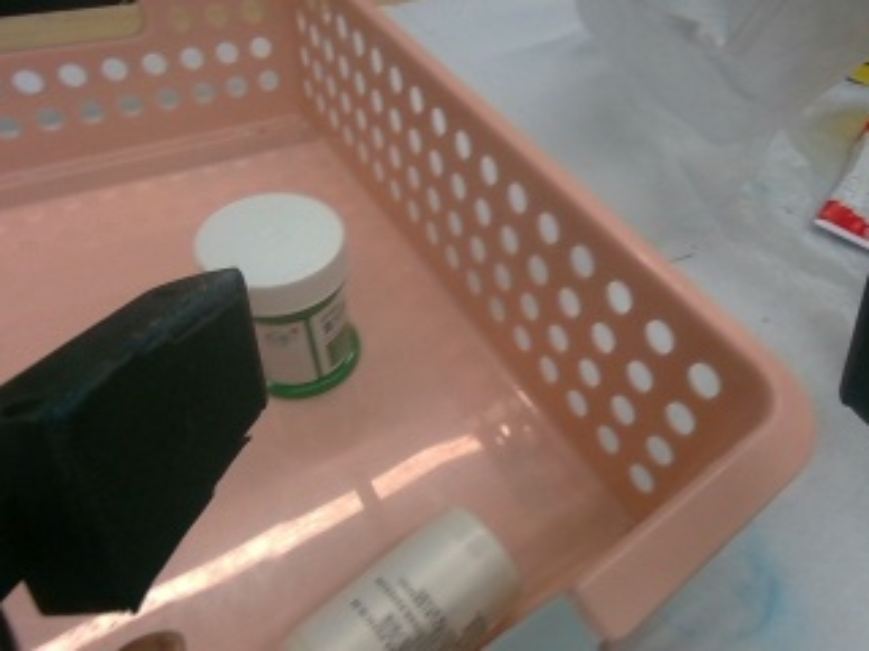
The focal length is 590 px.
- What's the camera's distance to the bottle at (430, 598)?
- Looks like 13.2 centimetres.
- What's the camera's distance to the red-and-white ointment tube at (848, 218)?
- Looks like 29.0 centimetres.
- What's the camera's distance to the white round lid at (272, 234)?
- Looks like 16.7 centimetres.
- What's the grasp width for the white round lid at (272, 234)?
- Close to 3.9 centimetres.
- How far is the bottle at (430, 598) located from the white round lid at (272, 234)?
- Approximately 10.7 centimetres.
